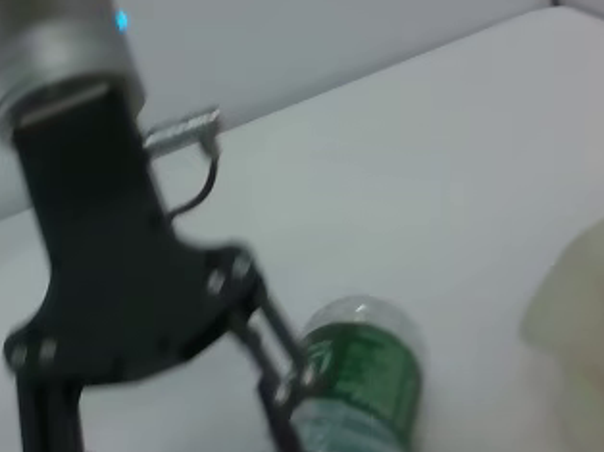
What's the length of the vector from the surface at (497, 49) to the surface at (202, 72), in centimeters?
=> Approx. 22.8 cm.
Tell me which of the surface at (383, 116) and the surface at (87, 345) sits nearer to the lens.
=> The surface at (87, 345).
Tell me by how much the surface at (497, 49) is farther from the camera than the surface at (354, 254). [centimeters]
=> Approx. 22.8 cm.
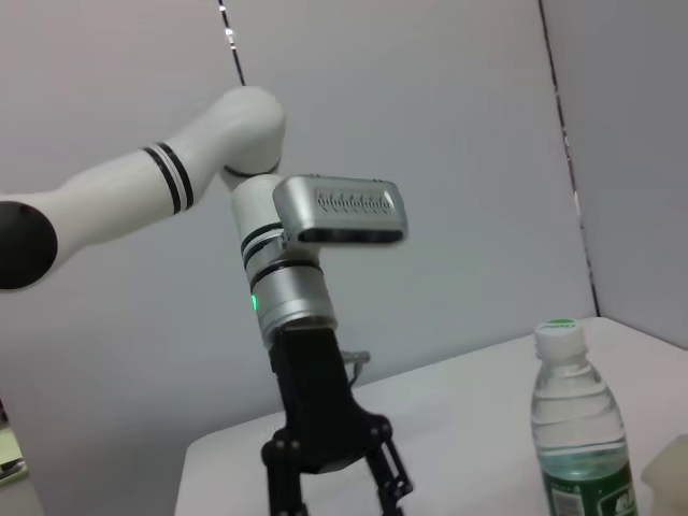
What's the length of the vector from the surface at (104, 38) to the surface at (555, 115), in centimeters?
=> Approx. 57.4 cm.
